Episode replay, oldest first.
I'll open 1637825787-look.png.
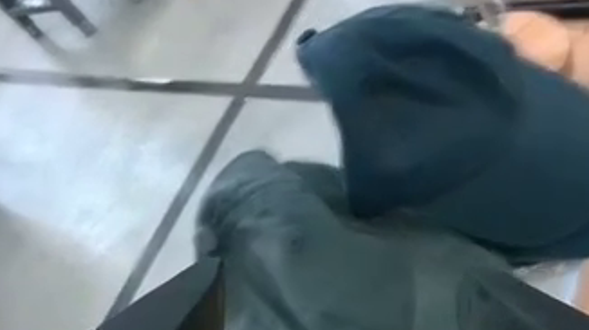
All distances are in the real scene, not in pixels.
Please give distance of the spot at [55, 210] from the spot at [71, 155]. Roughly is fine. ~33 centimeters.
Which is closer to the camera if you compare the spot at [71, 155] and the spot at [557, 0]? The spot at [557, 0].
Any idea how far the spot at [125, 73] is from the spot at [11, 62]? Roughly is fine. ~123 centimeters.
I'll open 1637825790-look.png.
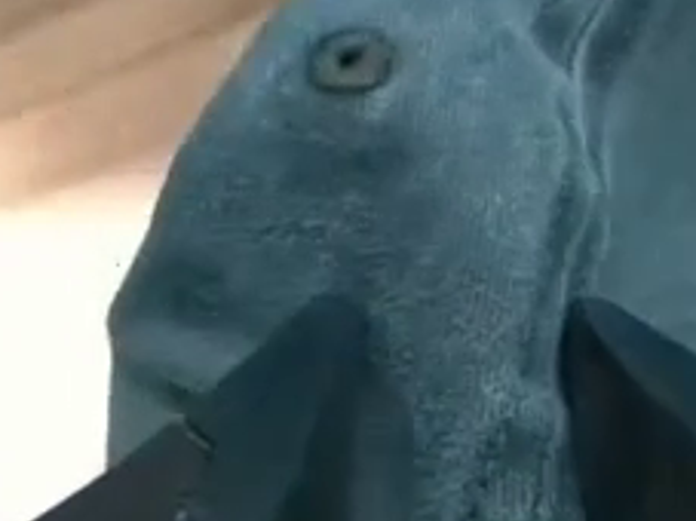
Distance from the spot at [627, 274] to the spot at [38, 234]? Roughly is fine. ~8 centimeters.
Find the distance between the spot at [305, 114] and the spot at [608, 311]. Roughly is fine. ~4 centimeters.
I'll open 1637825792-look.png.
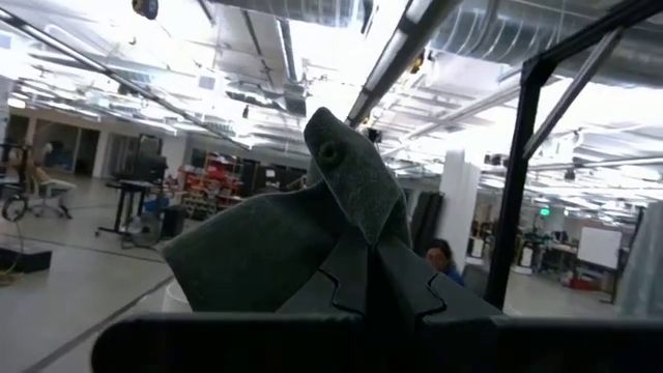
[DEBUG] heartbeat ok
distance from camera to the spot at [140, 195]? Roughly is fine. ~567 centimeters.
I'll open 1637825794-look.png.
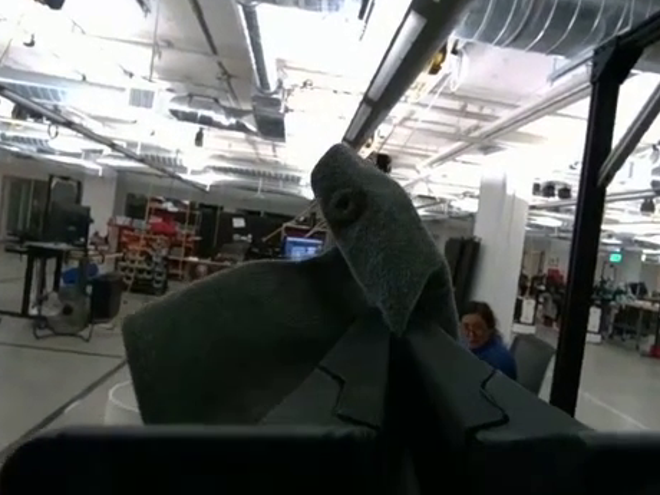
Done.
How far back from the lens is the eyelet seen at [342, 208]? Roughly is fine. ~12 centimeters.
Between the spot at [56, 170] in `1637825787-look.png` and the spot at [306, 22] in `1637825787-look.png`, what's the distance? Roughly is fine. ~136 centimeters.
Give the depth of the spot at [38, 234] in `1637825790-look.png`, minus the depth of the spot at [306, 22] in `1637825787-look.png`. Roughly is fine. -254 centimeters.
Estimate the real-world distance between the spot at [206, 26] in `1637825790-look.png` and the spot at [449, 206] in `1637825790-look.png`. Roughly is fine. ~5 centimeters.
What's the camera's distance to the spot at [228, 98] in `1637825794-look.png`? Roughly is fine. ~491 centimeters.
